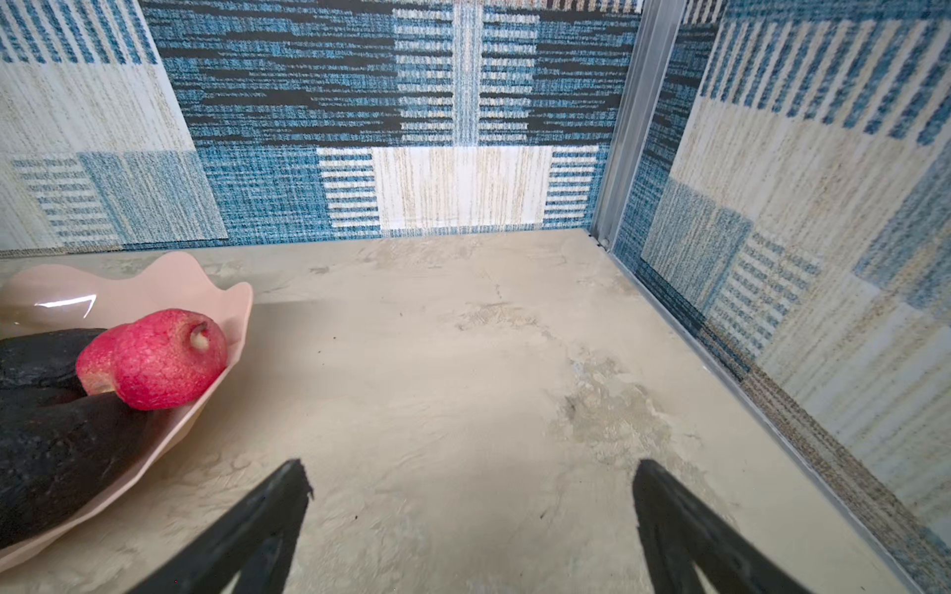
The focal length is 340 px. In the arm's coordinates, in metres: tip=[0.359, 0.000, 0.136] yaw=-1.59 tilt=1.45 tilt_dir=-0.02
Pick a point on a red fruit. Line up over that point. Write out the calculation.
Red fruit: pixel (164, 360)
Spot straight below the gripper: below the image
Offset right in the image ≈ -0.167 m
Offset up in the image ≈ 0.086 m
Image right, in the arm's axes = (cos(yaw), sin(yaw)) = (cos(-1.59), sin(-1.59)) = (-0.019, -1.000)
Image up, in the arm's axes = (-sin(yaw), cos(yaw)) = (1.000, -0.019)
Move = offset right · image right + offset up · image up = -0.167 · (-0.019, -1.000) + 0.086 · (1.000, -0.019) = (0.089, 0.165) m
Goal = tip + move = (0.359, 0.000) + (0.089, 0.165) = (0.448, 0.165) m
Length of the move = √(0.089² + 0.165²) = 0.187 m
Already lined up (within 0.02 m)? 0.187 ≥ 0.02, so no
